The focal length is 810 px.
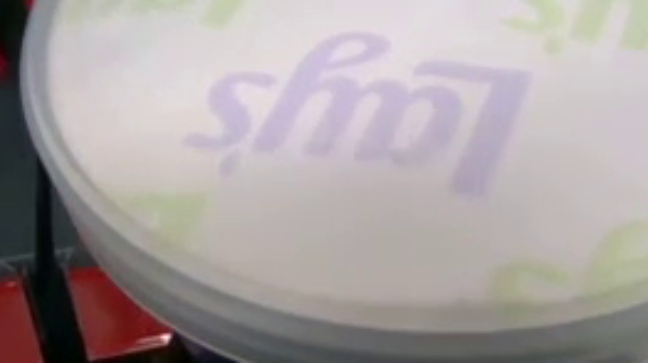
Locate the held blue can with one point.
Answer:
(434,82)

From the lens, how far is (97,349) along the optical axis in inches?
13.02

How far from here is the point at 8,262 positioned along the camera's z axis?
0.324 m

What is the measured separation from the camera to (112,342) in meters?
0.330

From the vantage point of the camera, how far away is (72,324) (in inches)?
13.11

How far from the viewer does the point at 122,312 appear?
32.6cm
